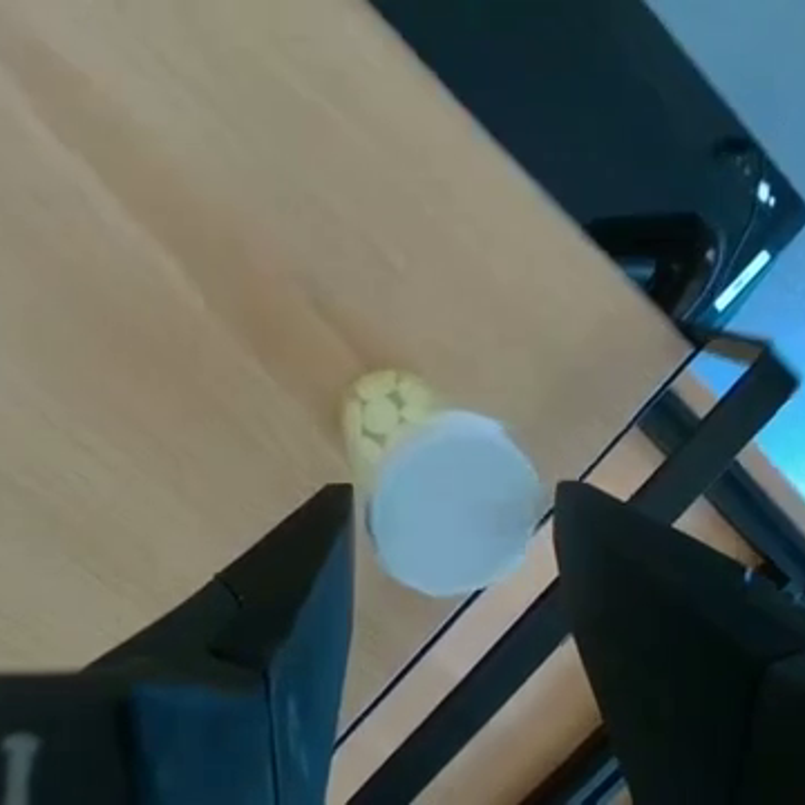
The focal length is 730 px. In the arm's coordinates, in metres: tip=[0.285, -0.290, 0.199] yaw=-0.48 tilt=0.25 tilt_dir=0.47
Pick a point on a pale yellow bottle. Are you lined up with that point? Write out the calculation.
Pale yellow bottle: pixel (428, 484)
Spot straight below the gripper: (447, 525)
Offset right in the image ≈ -0.005 m
Offset up in the image ≈ 0.009 m
Image right, in the arm's axes = (cos(yaw), sin(yaw)) = (cos(-0.48), sin(-0.48)) = (0.887, -0.462)
Image up, in the arm's axes = (-sin(yaw), cos(yaw)) = (0.462, 0.887)
Move = offset right × image right + offset up × image up = -0.005 × (0.887, -0.462) + 0.009 × (0.462, 0.887) = (0.000, 0.010) m
Goal = tip + move = (0.285, -0.290) + (0.000, 0.010) = (0.285, -0.280) m
Length of the move = √(0.000² + 0.010²) = 0.010 m
Lined up (within 0.02 m)? 0.010 < 0.02, so yes
